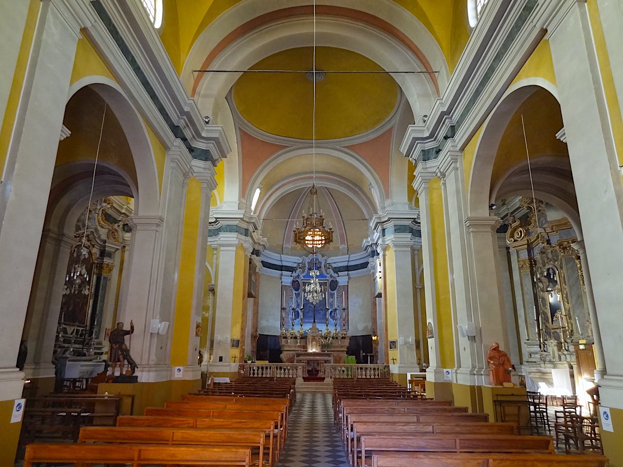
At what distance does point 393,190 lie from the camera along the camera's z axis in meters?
15.3

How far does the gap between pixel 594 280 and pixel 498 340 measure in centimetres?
340

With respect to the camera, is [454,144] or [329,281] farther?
[329,281]

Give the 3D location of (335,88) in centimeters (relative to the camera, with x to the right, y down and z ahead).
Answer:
(81, -486, 1459)

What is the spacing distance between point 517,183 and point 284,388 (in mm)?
7039

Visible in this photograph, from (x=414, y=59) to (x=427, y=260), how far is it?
4.56 metres

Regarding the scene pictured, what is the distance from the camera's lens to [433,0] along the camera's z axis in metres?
8.77

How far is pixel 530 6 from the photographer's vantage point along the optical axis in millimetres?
5410

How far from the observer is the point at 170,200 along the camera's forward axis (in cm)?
821

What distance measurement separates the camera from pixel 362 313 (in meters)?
22.6

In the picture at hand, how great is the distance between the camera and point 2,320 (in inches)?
142

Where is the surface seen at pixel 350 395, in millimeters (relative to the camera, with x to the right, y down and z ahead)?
(733, 3038, 8133)

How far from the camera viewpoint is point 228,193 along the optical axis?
1538 centimetres

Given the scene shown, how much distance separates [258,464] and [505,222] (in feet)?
40.2

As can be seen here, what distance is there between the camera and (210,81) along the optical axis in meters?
9.69

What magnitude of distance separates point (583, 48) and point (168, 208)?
6.73 metres

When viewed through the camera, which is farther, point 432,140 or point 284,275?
point 284,275

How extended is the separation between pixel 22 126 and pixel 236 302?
11163 millimetres

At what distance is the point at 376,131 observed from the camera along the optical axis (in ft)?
50.9

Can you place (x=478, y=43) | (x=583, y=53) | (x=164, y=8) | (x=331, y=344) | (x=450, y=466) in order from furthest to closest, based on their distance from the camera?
(x=331, y=344) → (x=164, y=8) → (x=478, y=43) → (x=583, y=53) → (x=450, y=466)

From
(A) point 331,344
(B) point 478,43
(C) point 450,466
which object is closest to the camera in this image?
(C) point 450,466

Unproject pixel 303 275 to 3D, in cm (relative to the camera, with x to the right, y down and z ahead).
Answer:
(-44, 228, 2358)
